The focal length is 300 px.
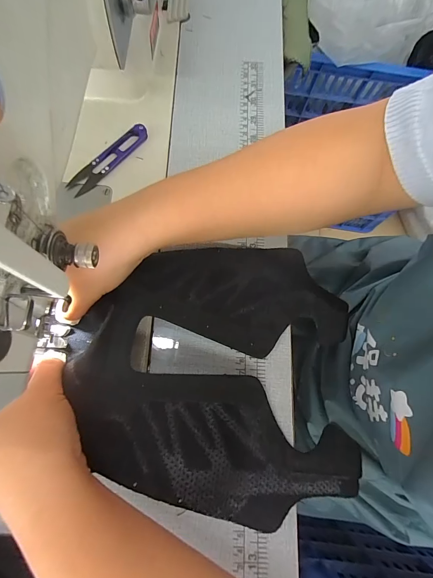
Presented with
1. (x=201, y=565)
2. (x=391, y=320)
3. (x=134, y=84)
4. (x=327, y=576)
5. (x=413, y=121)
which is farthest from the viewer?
(x=327, y=576)

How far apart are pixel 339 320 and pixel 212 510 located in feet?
0.679

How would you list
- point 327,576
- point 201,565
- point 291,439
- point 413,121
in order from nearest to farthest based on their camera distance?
1. point 201,565
2. point 413,121
3. point 291,439
4. point 327,576

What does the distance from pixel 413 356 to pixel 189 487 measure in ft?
0.651

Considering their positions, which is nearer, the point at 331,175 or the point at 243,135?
the point at 331,175

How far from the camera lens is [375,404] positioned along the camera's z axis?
28.7 centimetres

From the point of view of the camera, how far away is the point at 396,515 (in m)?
0.370

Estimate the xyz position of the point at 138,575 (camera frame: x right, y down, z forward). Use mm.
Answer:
(-40, 142, 147)

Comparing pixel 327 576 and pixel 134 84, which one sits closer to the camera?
pixel 134 84

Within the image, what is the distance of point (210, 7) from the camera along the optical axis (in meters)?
0.367

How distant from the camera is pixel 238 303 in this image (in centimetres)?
26.5

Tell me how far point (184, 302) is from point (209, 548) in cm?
18.9

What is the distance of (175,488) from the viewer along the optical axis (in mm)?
211

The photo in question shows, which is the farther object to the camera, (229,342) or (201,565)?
(229,342)

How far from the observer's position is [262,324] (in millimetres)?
266

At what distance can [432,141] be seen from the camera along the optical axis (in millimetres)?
201

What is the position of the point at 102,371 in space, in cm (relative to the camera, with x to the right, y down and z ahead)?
(-8.5, 6.1, 21.7)

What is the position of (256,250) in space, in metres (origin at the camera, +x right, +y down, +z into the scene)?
(0.038, -0.038, 0.295)

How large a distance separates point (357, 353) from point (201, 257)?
0.218 metres

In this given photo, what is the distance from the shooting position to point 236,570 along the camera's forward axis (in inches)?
8.88

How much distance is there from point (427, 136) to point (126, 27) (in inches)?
8.48

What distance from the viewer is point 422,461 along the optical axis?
0.726ft

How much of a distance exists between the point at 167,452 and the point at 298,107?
729 mm
